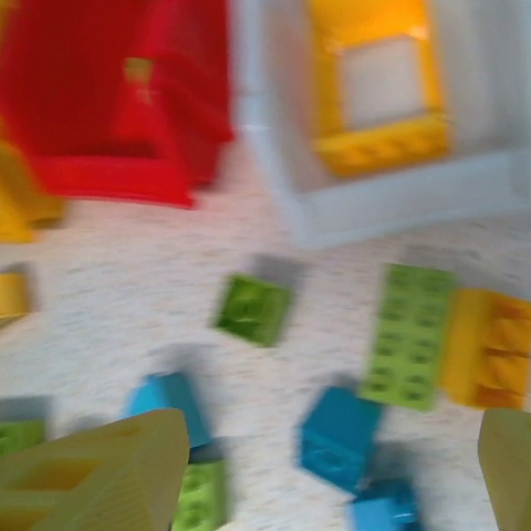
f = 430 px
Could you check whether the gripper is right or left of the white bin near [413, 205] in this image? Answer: left
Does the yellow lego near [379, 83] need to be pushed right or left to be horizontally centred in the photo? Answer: left
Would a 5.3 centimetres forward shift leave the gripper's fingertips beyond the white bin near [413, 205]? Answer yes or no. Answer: no
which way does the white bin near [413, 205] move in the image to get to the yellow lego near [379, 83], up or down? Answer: up
